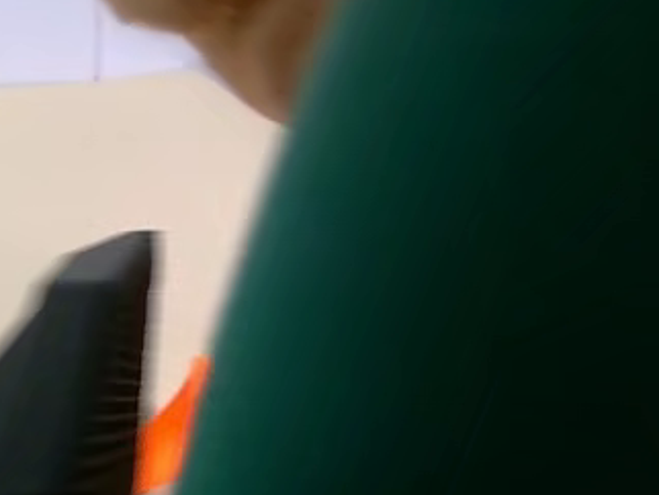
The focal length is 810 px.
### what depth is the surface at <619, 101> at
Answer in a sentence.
It's about 7 centimetres away.

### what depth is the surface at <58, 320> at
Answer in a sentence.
It's about 7 centimetres away.

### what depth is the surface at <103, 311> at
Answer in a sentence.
It's about 7 centimetres away.

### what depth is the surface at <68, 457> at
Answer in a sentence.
It's about 6 centimetres away.

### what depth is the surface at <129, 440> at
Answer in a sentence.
It's about 7 centimetres away.

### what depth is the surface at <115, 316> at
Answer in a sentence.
It's about 7 centimetres away.

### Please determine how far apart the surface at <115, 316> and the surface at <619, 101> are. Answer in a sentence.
It's about 5 centimetres.

